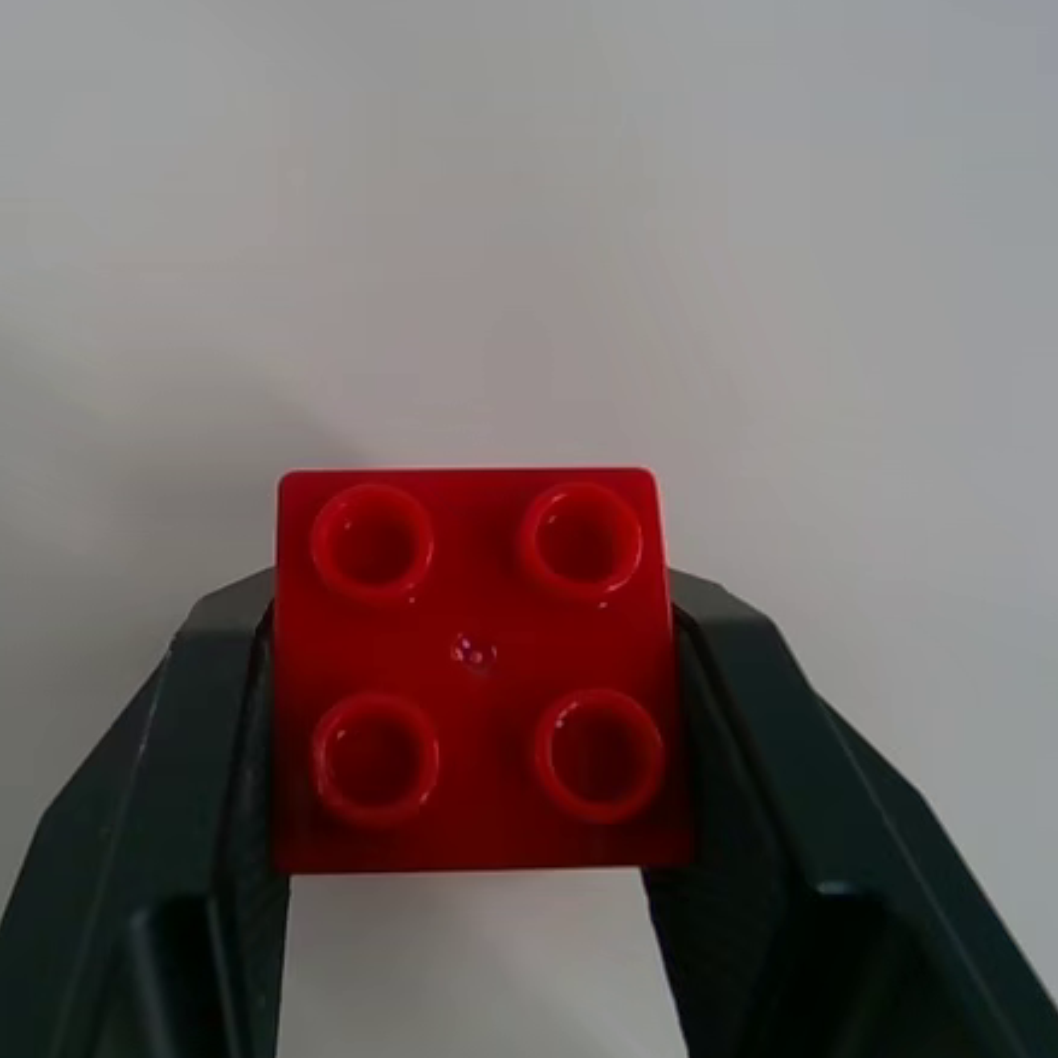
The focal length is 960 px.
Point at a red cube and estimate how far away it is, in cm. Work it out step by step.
Pixel: (475, 647)
Edge pixels: (475, 471), (482, 869)
Size in pixels = √((482 - 475)² + (869 - 471)²) = 398 px
Physical size ≈ 3.1 cm
Depth = focal length × physical size / size in pixels = 960 × 3.1 / 398 = 7.5 cm
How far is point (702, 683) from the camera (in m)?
0.072
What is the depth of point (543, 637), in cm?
7.6
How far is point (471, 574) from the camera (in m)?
0.077
